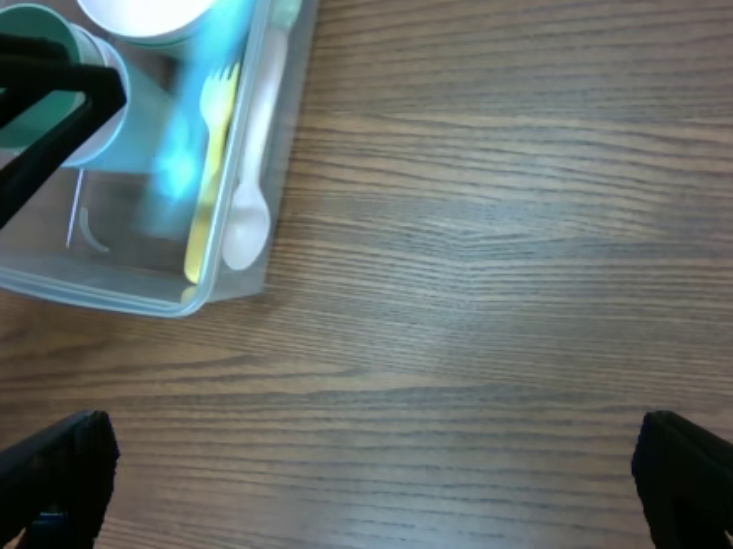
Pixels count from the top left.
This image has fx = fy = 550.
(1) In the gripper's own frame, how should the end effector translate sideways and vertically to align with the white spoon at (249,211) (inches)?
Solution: It's 2.5 inches left and 1.4 inches down.
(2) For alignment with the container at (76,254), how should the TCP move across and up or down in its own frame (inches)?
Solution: Shift 8.4 inches left and 4.0 inches down.
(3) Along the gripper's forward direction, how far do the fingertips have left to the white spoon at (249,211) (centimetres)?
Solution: 20.2 centimetres.
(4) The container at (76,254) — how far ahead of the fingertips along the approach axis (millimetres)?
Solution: 284 millimetres more.
